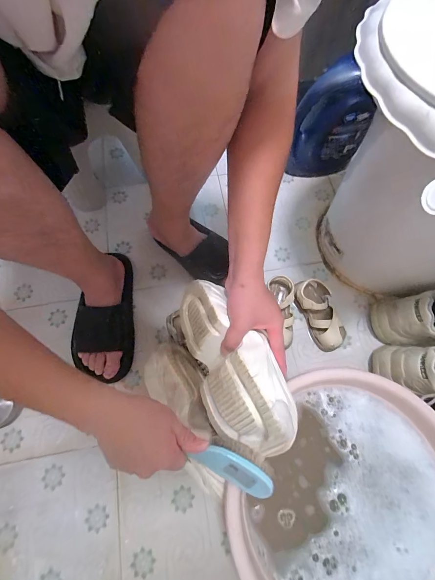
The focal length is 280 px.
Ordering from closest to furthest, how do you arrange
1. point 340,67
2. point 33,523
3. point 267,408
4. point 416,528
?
point 267,408
point 416,528
point 33,523
point 340,67

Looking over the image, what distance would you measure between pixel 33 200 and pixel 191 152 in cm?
17.7

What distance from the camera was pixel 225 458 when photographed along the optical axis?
1.130 ft

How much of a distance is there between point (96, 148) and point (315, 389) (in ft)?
2.502

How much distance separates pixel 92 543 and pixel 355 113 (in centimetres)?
95.4

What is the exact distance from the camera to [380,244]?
566 mm

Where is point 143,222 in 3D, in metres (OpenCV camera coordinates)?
(-0.183, -0.167, 0.683)

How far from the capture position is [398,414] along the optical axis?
0.445 metres

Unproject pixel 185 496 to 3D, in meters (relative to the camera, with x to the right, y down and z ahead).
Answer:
(-0.057, 0.365, 0.490)

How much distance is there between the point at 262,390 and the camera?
0.326 metres

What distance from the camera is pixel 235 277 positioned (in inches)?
15.17

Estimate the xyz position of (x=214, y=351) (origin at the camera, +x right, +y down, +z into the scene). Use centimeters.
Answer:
(-0.5, 9.5, 42.8)

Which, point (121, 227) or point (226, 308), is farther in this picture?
point (121, 227)

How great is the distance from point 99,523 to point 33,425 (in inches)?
8.29

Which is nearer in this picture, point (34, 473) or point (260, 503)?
point (260, 503)

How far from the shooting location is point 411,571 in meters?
0.380

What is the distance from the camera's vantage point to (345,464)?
16.89 inches

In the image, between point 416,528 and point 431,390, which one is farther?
point 431,390

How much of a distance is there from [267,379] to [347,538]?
27.8 centimetres

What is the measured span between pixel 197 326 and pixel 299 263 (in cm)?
34.4

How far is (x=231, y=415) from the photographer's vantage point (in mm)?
367

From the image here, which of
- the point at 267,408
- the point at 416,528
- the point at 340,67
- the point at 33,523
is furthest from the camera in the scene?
the point at 340,67

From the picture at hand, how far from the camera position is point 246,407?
343mm
